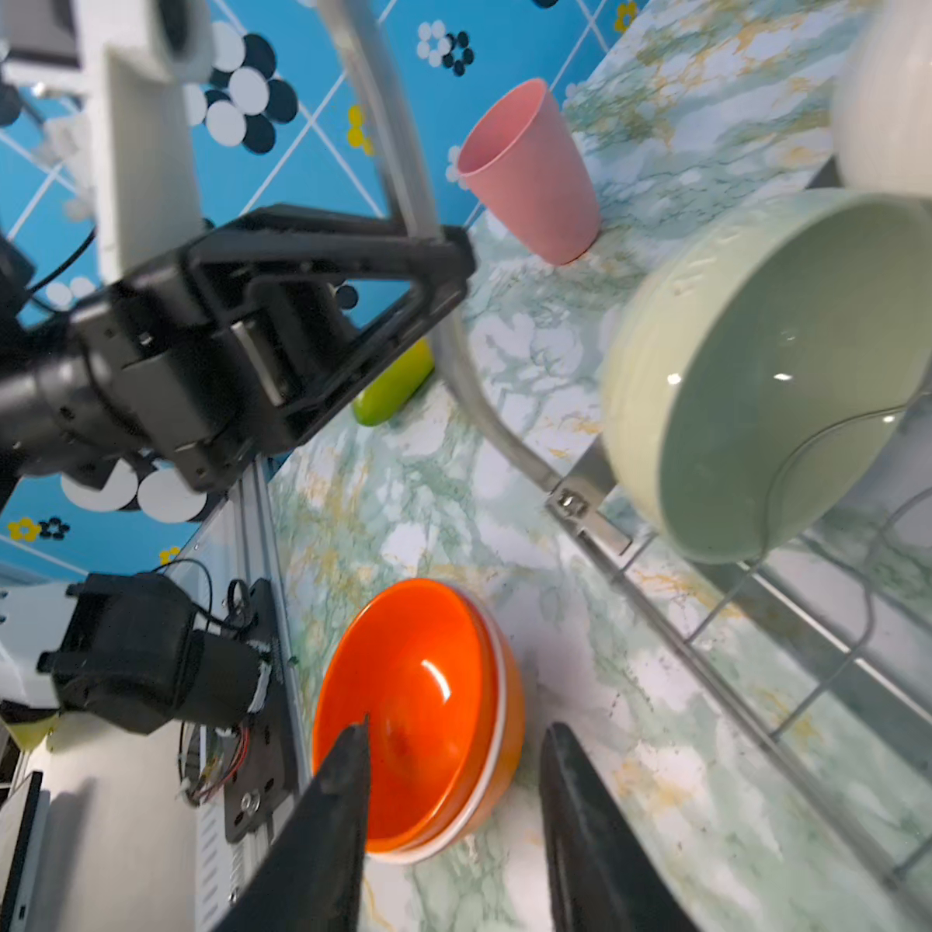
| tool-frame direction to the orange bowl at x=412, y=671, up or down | down |
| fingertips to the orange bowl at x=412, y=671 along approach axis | 146 mm |
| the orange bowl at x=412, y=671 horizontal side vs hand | left |
